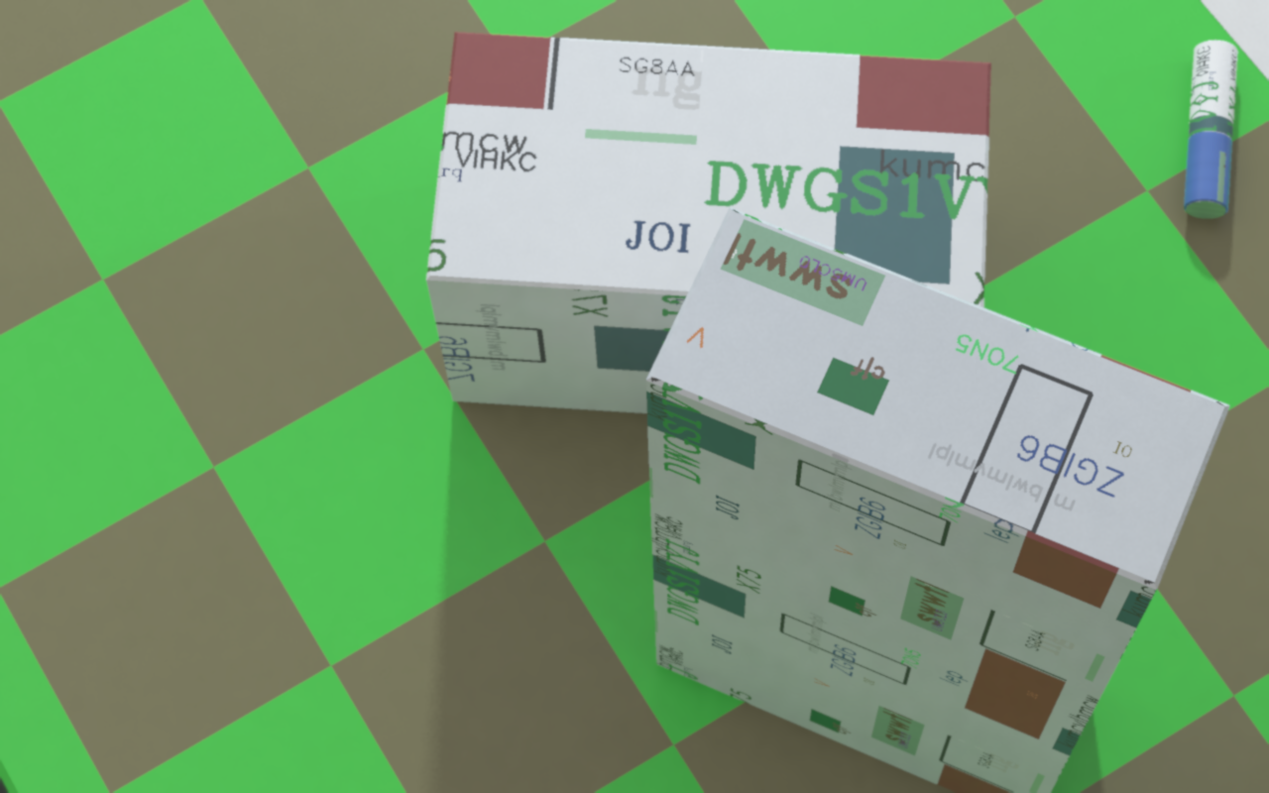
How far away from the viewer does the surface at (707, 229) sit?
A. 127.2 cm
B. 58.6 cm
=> B
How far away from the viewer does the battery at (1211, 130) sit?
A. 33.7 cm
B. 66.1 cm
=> B
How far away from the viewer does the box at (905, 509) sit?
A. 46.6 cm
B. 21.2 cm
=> A
